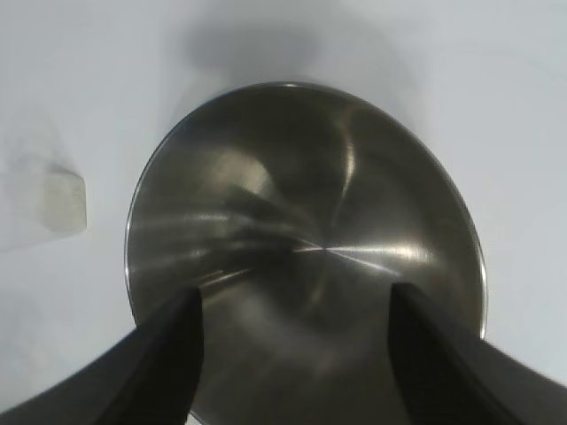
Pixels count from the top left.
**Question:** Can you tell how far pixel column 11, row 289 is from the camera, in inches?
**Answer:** Close to 13.9 inches.

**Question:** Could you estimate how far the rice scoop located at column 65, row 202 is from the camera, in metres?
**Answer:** I'd say 0.326 metres.

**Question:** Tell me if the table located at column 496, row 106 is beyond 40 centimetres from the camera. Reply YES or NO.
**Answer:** NO

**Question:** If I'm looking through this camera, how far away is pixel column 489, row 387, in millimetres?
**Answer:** Its depth is about 72 millimetres.

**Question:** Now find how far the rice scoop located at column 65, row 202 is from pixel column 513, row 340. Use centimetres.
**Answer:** Around 31.1 centimetres, point to point.

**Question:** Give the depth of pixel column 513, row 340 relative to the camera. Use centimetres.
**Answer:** About 27.8 centimetres from the camera.

